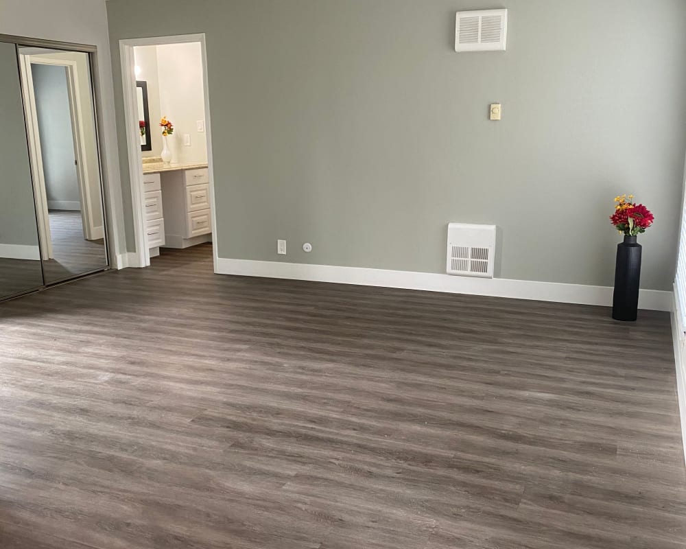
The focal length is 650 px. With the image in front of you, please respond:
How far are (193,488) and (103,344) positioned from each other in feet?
6.57

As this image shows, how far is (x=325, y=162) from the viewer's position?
18.5 feet

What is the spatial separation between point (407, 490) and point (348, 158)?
140 inches

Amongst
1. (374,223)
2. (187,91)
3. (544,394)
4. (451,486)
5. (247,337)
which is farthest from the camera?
(187,91)

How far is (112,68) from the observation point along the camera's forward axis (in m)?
6.22

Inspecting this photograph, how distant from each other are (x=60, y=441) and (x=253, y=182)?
11.3 feet

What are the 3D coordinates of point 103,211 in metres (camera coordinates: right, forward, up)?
(-2.32, 6.33, 0.61)

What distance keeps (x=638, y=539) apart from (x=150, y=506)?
5.60ft

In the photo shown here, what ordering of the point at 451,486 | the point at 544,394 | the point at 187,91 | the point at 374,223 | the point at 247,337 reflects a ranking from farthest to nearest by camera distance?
the point at 187,91 > the point at 374,223 > the point at 247,337 > the point at 544,394 > the point at 451,486

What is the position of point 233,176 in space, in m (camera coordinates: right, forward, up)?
(-1.01, 6.01, 0.90)

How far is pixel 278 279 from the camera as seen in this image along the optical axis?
599 cm

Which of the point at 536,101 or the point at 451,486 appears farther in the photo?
the point at 536,101

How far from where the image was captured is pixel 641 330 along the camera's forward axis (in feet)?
14.5

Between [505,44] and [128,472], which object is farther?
[505,44]

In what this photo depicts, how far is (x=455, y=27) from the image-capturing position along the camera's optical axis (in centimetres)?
500

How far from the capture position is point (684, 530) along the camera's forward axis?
2225 millimetres

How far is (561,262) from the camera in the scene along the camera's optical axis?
200 inches

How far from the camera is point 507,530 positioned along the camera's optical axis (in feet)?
7.38

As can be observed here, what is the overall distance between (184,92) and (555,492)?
668 centimetres

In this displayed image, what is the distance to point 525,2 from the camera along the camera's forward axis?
189 inches

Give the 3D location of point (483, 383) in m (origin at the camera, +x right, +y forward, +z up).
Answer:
(0.76, 3.54, -0.59)

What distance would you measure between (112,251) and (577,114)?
4432mm

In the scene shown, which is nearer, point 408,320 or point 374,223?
point 408,320
